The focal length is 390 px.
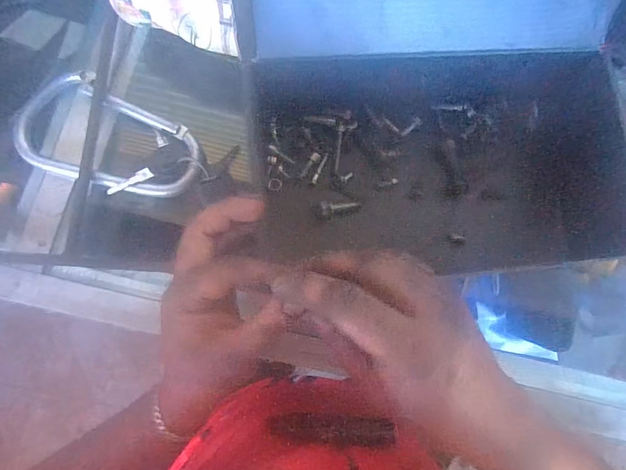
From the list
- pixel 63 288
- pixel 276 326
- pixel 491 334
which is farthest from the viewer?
pixel 491 334

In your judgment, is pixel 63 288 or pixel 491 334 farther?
pixel 491 334

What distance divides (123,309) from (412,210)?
0.26 metres

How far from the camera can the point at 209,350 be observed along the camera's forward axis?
241 millimetres

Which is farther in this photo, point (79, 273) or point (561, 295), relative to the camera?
point (561, 295)

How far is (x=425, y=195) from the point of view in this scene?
35.4cm

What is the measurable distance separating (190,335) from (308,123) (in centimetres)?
20.8

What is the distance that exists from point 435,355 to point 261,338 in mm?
103

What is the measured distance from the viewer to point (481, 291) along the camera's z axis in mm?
524

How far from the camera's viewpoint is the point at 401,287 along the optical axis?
0.19 metres

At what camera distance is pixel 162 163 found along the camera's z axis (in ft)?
1.08

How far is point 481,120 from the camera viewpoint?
360mm

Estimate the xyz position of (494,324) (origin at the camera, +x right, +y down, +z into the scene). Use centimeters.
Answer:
(25.9, 12.6, 54.7)

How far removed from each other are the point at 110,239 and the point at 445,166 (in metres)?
0.30

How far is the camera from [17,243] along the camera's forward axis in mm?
323

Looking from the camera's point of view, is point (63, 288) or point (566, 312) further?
point (566, 312)

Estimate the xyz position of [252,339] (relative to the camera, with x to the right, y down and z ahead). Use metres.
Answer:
(-0.036, 0.063, 0.236)

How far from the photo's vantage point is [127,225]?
0.34 m

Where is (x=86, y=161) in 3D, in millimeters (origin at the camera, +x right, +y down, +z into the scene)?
(-187, -61, 323)

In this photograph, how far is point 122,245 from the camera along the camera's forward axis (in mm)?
334

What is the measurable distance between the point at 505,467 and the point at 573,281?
0.34 m

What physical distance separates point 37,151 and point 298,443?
1.091ft

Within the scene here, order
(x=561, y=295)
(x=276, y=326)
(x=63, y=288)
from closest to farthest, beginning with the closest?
(x=276, y=326) → (x=63, y=288) → (x=561, y=295)
